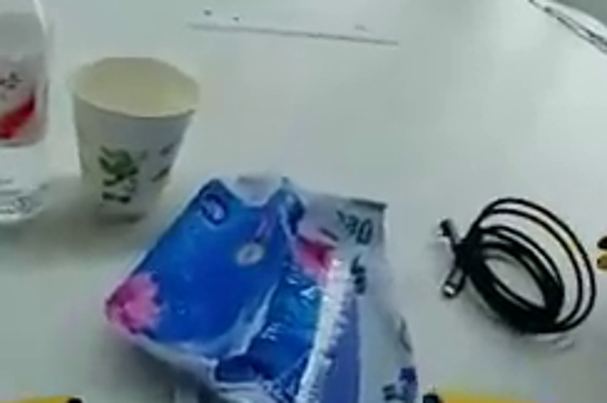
(1) I'm about to grab the paper cup. How wide is it?
Solution: 5.8 cm
(2) Figure out the length of the paper cup.
Solution: 9.6 cm
